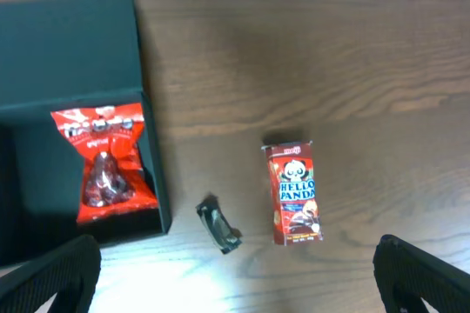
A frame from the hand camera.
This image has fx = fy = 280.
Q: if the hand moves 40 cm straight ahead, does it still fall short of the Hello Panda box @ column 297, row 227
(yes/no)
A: No
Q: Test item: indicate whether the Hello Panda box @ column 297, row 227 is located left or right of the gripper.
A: right
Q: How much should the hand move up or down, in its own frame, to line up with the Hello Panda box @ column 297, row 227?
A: Down 18.6 cm
